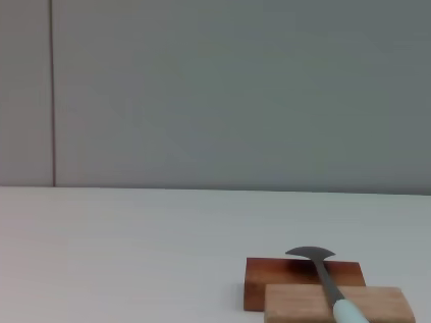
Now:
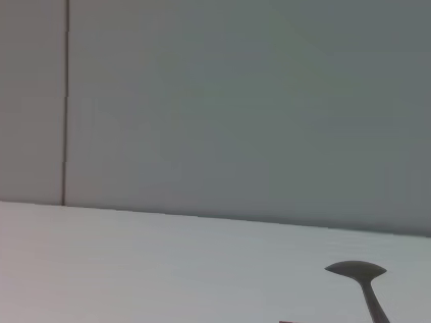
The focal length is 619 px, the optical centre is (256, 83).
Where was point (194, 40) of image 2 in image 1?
[166, 34]
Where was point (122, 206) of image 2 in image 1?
[108, 185]
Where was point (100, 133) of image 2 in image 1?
[85, 121]
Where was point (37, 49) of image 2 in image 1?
[25, 47]
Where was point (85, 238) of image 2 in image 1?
[76, 213]
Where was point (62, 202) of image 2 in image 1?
[53, 183]
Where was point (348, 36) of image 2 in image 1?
[304, 25]
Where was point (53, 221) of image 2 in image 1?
[46, 200]
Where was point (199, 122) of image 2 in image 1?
[174, 107]
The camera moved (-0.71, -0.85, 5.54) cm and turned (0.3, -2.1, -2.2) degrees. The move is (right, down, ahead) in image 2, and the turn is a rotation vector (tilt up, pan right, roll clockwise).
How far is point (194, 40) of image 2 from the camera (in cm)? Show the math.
Match in image 1: (166, 34)
Lens distortion: small
Corrected for the turn = (166, 34) rotated by (-0.3, 2.1, 2.2) degrees = (191, 35)
Shift in y = 35 − 40 = -5 px, too small to triangulate
Estimated depth ≈ 43.2 cm
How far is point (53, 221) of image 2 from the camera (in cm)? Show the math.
Match in image 1: (46, 200)
Lens distortion: small
Corrected for the turn = (46, 200) rotated by (-0.3, 2.1, 2.2) degrees = (66, 194)
Shift in y = 194 − 221 = -27 px
Pixels from centre = 194 − 83 = 111 px
Depth = (focal length × move down − pixels from centre × move ahead) ÷ shift = (619 × (-0.85) − 111 × 5.54) ÷ (-27) = (-526.15 − 614.94) ÷ (-27) = -1141.09 ÷ (-27) = 42.3 cm
